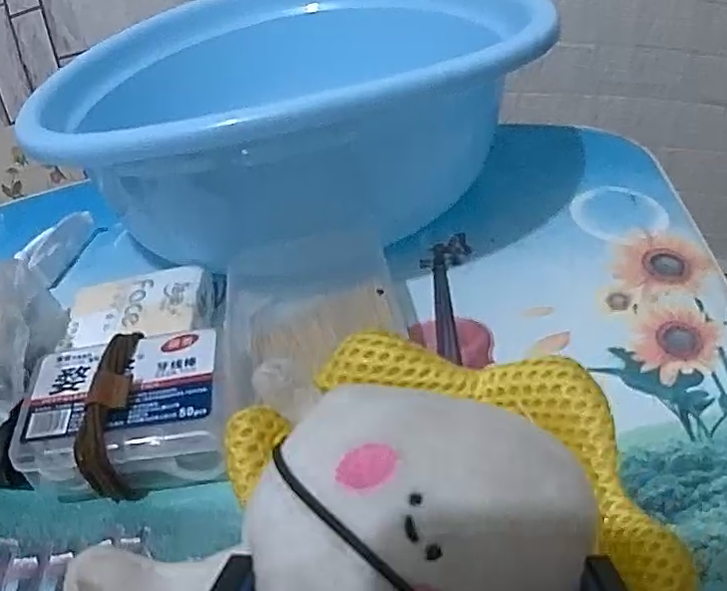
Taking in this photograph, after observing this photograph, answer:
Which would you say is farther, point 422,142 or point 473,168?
point 473,168

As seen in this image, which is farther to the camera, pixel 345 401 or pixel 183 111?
pixel 183 111

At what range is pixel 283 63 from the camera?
0.375 m

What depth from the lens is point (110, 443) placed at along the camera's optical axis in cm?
17.7

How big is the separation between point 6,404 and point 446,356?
0.164 metres

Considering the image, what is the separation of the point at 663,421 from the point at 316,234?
0.145 m

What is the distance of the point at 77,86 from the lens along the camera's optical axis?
290 millimetres

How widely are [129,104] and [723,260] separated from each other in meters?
0.914

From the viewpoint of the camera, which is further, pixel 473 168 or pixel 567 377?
pixel 473 168

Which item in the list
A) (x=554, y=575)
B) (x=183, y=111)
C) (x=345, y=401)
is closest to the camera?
(x=554, y=575)

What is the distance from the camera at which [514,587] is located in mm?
94

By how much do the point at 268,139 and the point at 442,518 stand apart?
0.457ft

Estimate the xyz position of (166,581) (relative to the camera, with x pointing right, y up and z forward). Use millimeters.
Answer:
(-44, -59, 115)

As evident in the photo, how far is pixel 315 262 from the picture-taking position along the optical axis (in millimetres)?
251

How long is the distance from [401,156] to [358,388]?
0.117 m

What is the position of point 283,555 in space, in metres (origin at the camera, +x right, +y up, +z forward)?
(-0.015, -0.045, 0.101)

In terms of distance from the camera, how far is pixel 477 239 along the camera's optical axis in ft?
0.901

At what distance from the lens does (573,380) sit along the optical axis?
0.425ft

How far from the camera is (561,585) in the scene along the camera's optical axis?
96 mm

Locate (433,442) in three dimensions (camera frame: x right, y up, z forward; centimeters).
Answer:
(1.3, -2.7, 11.1)

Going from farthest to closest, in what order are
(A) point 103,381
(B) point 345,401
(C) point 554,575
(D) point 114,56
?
(D) point 114,56 > (A) point 103,381 > (B) point 345,401 > (C) point 554,575

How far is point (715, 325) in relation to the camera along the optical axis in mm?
215

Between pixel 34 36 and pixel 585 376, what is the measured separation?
961 mm
